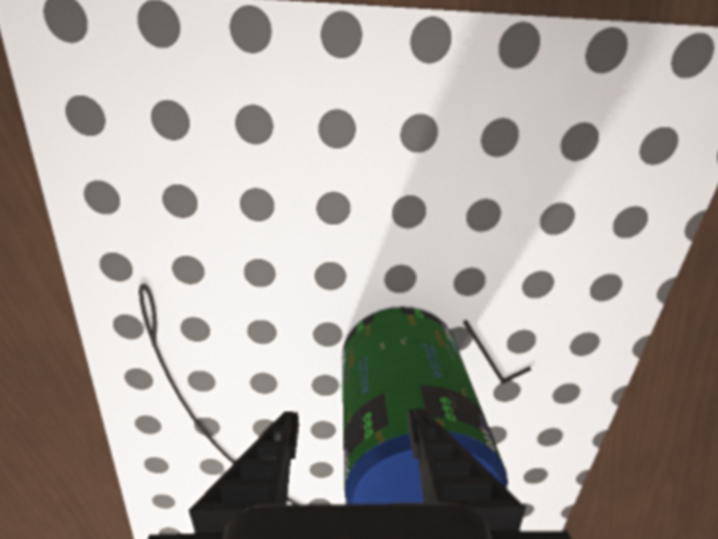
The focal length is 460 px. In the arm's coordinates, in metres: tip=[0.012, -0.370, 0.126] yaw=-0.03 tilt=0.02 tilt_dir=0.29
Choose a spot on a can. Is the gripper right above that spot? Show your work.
Can: at (395, 381)
Spot straight below the gripper: (346, 273)
Error right in the picture ~ 0.022 m
Error up in the picture ~ -0.022 m
Picture right, in the arm's axes = (cos(yaw), sin(yaw)) = (cos(-0.03), sin(-0.03)) = (1.000, -0.030)
Picture up, in the arm's axes = (-sin(yaw), cos(yaw)) = (0.030, 1.000)
Move = error right * picture right + error up * picture up = 0.022 * (1.000, -0.030) + (-0.022) * (0.030, 1.000) = (0.021, -0.023) m
Goal = tip + move = (0.012, -0.370) + (0.021, -0.023) = (0.033, -0.393) m
Distance to move = sqrt(0.021**2 + (-0.023)**2) = 0.031 m
Lined up (within 0.02 m)? 0.031 >= 0.02, so no
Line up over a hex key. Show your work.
Hex key: at (488, 359)
Spot straight below the gripper: (346, 273)
Error right in the picture ~ 0.091 m
Error up in the picture ~ -0.063 m
Picture right, in the arm's axes = (cos(yaw), sin(yaw)) = (cos(-0.03), sin(-0.03)) = (1.000, -0.030)
Picture up, in the arm's axes = (-sin(yaw), cos(yaw)) = (0.030, 1.000)
Move = error right * picture right + error up * picture up = 0.091 * (1.000, -0.030) + (-0.063) * (0.030, 1.000) = (0.089, -0.066) m
Goal = tip + move = (0.012, -0.370) + (0.089, -0.066) = (0.101, -0.436) m
Distance to move = sqrt(0.089**2 + (-0.066)**2) = 0.111 m
Already lined up (within 0.02 m)? 0.111 >= 0.02, so no
